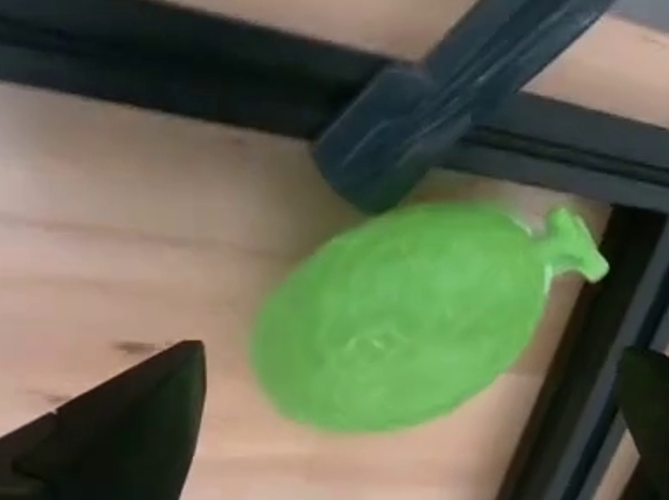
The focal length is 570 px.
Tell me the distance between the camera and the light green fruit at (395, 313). Approximately 12 centimeters.
